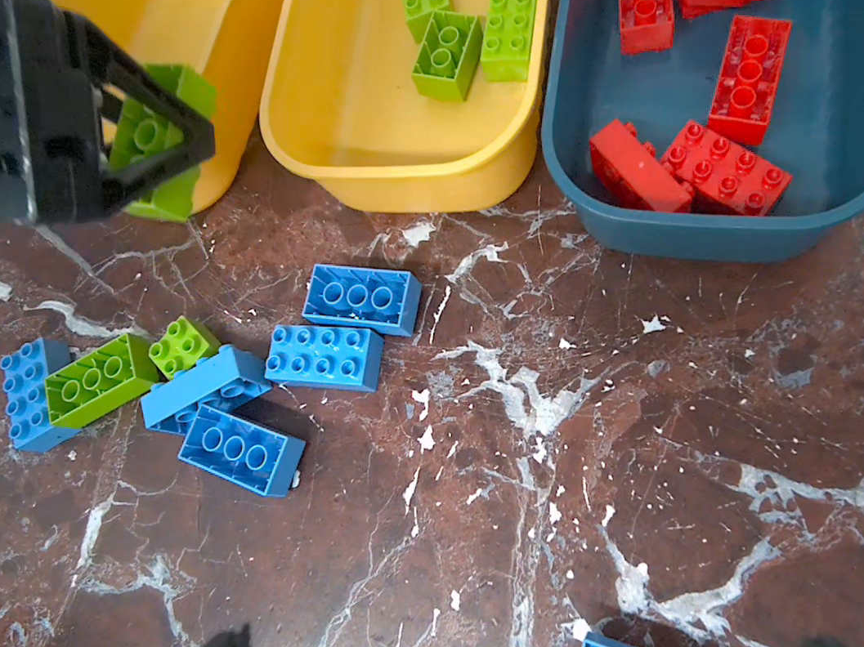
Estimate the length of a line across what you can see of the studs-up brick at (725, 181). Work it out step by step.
True span: about 6.3 cm
Edges: (667, 150), (773, 207)
Span in pixels = sqrt((773 - 667)^2 + (207 - 150)^2) = 120 px
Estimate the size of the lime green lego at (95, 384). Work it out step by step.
True span: about 7.4 cm
Edges: (49, 409), (148, 356)
Span in pixels = sqrt((148 - 49)^2 + (409 - 356)^2) = 112 px
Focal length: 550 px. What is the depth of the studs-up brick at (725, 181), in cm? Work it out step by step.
Distance = focal length * true span / span in pixels = 550 * 6.3 / 120 = 28.9 cm
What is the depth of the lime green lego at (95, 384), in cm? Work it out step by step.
Distance = focal length * true span / span in pixels = 550 * 7.4 / 112 = 36.3 cm
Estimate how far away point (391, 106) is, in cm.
38.3
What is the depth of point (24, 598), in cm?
34.6
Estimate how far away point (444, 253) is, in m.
0.348
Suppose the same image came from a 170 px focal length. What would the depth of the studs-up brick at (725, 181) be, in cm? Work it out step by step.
Distance = focal length * true span / span in pixels = 170 * 6.3 / 120 = 8.9 cm
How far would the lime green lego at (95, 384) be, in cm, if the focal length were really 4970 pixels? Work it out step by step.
Distance = focal length * true span / span in pixels = 4970 * 7.4 / 112 = 328.4 cm
